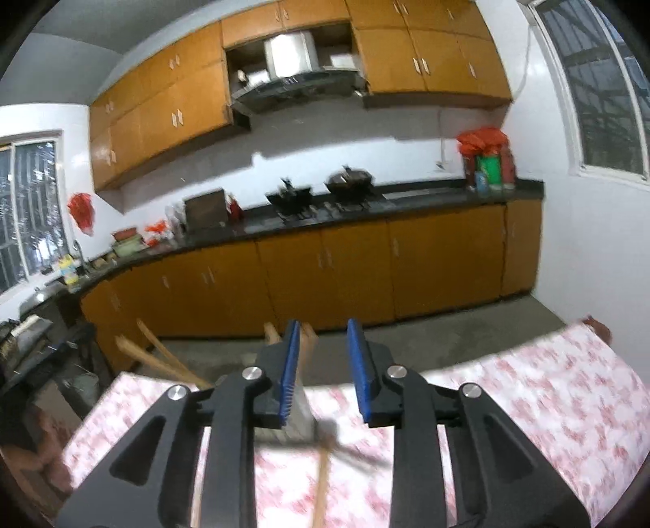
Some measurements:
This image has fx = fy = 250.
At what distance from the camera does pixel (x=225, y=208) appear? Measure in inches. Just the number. 74.4
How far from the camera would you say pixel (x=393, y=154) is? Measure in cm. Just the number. 171.6
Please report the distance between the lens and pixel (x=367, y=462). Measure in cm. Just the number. 26.8
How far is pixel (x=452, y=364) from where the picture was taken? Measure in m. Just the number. 1.133
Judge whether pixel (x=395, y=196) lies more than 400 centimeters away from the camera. no
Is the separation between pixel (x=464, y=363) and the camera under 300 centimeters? yes
